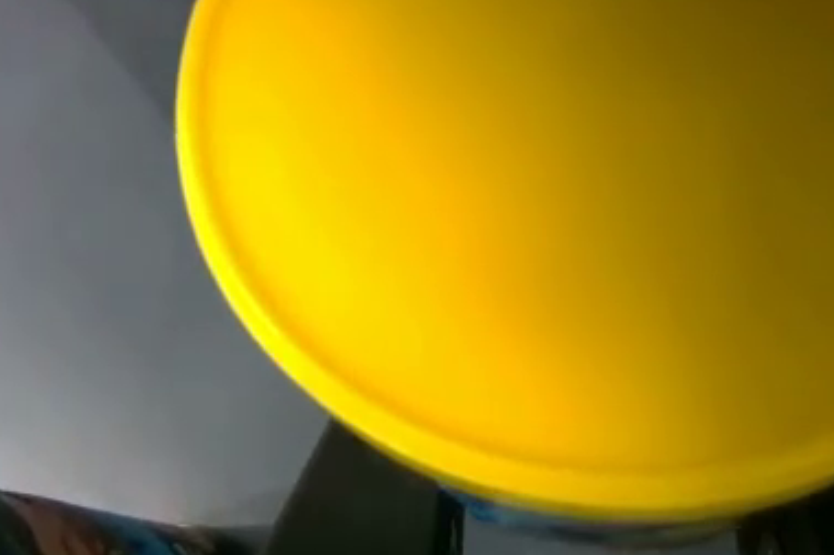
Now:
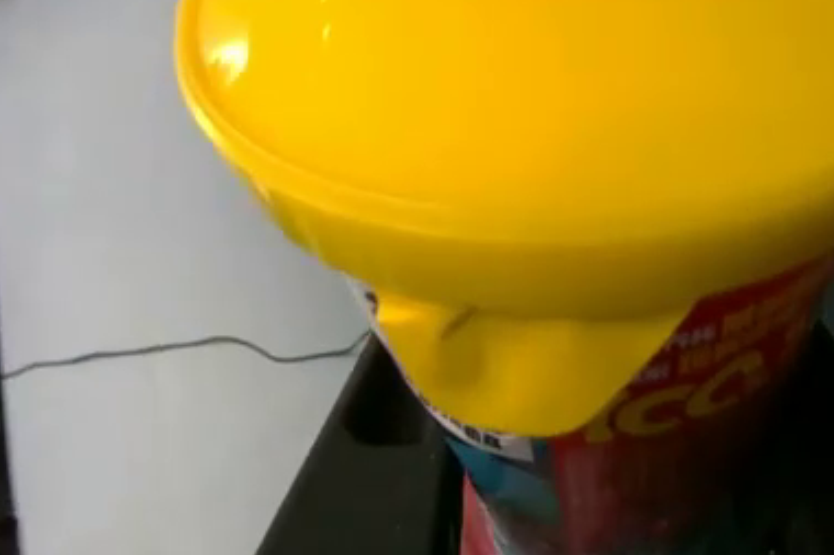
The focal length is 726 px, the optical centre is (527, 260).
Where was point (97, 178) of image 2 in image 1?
out of view
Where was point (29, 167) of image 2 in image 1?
out of view
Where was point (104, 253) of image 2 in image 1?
out of view
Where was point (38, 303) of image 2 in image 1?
out of view
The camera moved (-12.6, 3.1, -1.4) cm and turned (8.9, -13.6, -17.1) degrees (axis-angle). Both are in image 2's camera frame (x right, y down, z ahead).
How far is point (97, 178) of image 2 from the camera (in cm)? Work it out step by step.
Same point in image 1: out of view, so can't triangulate
Depth by eye ≈ 150.5 cm
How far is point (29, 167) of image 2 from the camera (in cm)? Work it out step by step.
Same point in image 1: out of view, so can't triangulate
Depth by eye ≈ 154.2 cm
